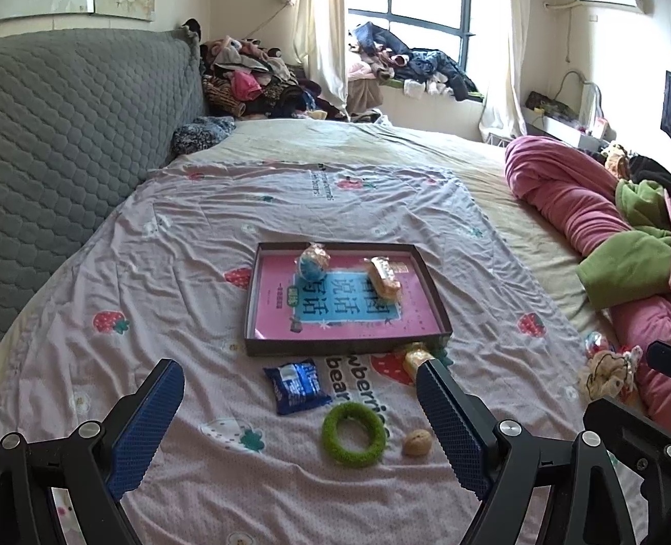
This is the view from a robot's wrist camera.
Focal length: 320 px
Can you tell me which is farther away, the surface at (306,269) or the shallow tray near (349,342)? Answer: The surface at (306,269)
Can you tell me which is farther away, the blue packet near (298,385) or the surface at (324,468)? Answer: The blue packet near (298,385)
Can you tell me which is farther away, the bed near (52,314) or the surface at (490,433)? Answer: The bed near (52,314)
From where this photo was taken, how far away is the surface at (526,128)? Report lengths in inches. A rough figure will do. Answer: 94 in
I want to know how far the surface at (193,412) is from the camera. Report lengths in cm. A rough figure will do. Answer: 33 cm
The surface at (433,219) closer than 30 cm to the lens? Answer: No
